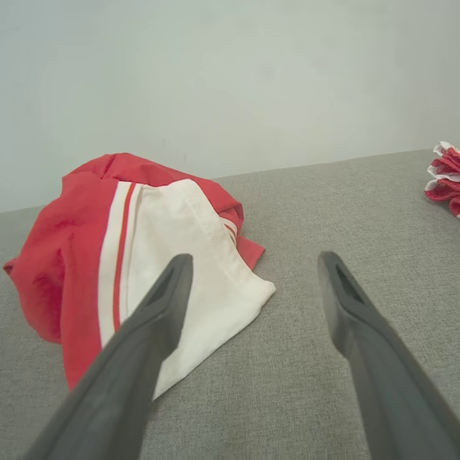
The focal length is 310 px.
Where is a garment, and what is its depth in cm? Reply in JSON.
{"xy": [119, 224], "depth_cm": 21.4}
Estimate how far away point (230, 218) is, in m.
0.275
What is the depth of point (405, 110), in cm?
59.9
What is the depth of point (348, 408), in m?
0.173
